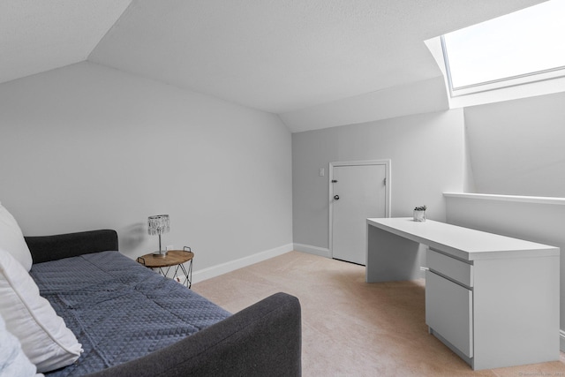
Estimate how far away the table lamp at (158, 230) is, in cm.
240.0
